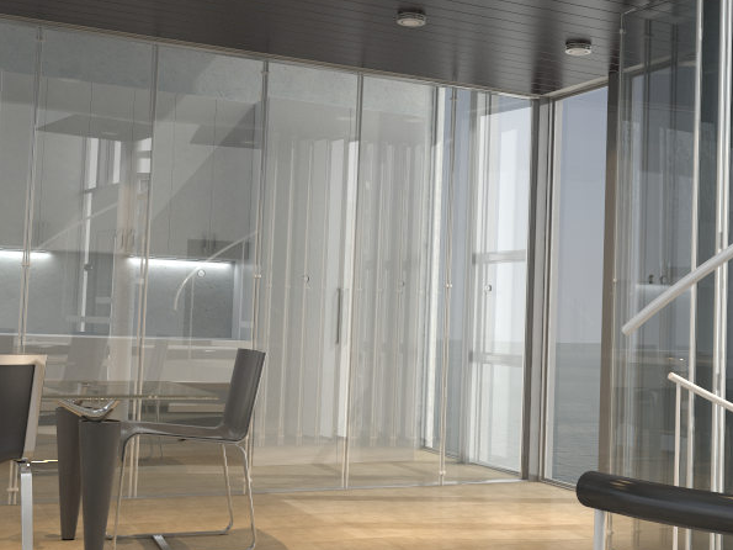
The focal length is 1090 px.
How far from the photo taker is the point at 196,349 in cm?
663

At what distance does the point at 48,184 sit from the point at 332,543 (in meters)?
2.60

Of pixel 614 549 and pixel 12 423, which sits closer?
pixel 12 423

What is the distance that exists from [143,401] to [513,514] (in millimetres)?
2249

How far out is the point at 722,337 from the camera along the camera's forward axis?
481cm

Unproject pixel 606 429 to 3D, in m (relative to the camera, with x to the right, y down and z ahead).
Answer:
(1.50, 0.96, 6.74)

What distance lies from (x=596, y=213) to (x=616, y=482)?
4453 mm

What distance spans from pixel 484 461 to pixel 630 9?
10.9 feet

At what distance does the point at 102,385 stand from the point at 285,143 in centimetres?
225

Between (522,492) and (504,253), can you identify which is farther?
(504,253)

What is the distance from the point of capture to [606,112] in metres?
7.09

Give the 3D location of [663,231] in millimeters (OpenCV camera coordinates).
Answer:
(1377, -203, 4985)

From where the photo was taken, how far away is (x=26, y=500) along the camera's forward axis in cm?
422

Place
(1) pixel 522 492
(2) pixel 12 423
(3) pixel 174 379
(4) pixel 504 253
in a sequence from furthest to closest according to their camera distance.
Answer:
1. (4) pixel 504 253
2. (1) pixel 522 492
3. (3) pixel 174 379
4. (2) pixel 12 423

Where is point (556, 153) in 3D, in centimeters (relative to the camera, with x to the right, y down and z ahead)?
(134, -86, 761)

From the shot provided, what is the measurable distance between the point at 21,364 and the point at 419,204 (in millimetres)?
3586

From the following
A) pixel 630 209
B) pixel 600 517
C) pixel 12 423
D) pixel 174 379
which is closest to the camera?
pixel 600 517

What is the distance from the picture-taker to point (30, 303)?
6225 millimetres

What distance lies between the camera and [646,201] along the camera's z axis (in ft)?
16.8

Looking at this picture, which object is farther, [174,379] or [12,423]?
[174,379]

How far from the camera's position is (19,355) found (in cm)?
413

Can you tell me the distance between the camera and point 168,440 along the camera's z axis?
6561 mm

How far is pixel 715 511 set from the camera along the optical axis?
8.59ft
